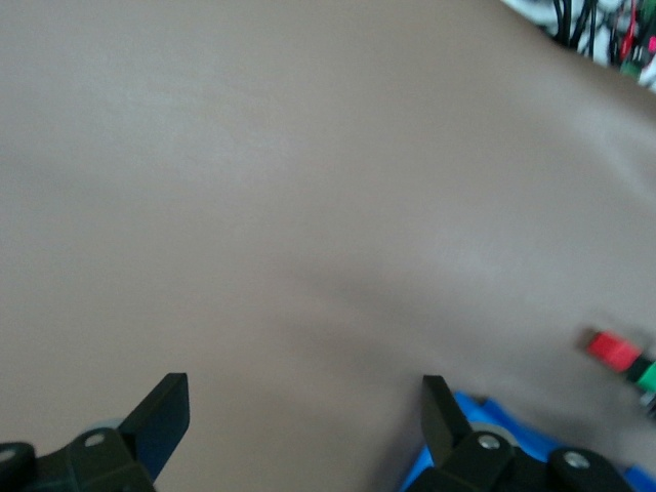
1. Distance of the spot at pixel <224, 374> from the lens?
53.0 centimetres.
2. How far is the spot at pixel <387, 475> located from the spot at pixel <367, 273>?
29.9 centimetres.
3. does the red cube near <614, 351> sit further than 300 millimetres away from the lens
Yep.
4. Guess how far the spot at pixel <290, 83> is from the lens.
48.8 centimetres.
